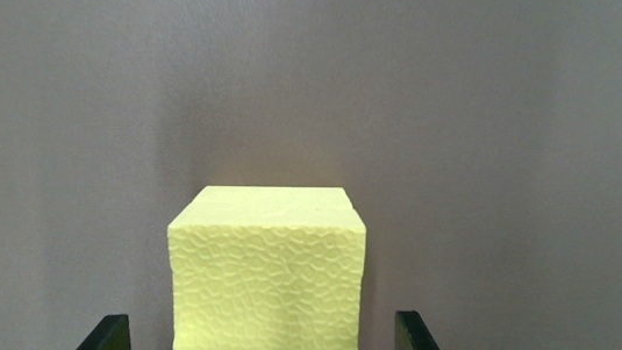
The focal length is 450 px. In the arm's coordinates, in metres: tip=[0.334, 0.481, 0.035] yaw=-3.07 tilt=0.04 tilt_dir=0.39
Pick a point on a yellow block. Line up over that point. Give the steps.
Yellow block: pixel (267, 259)
Where the gripper would land: (262, 320)
Gap right in the image ≈ 0.005 m
Gap up in the image ≈ 0.033 m
Image right, in the arm's axes = (cos(yaw), sin(yaw)) = (cos(-3.07), sin(-3.07)) = (-0.997, -0.072)
Image up, in the arm's axes = (-sin(yaw), cos(yaw)) = (0.072, -0.997)
Move = gap right · image right + gap up · image up = 0.005 · (-0.997, -0.072) + 0.033 · (0.072, -0.997) = (-0.003, -0.033) m
Target = tip + move = (0.334, 0.481) + (-0.003, -0.033) = (0.331, 0.448) m
Length of the move = √((-0.003)² + (-0.033)²) = 0.033 m
Lined up before moving (within 0.02 m)? 0.033 ≥ 0.02, so no
